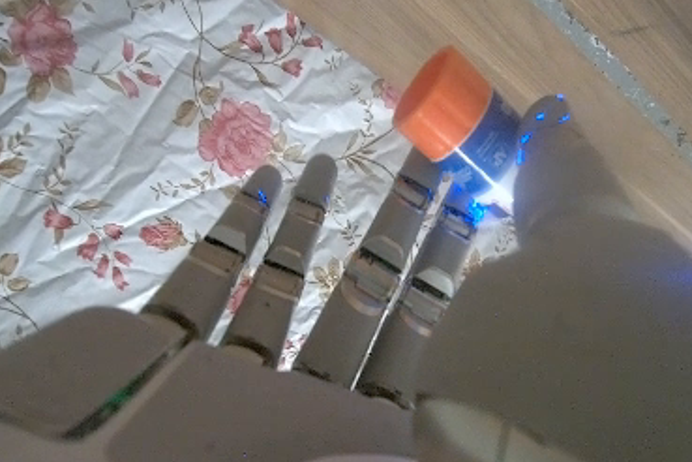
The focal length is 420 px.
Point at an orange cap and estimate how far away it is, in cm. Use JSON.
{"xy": [443, 102], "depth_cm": 11.7}
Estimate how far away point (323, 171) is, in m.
0.153
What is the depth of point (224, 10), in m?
0.441
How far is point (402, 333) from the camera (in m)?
0.118
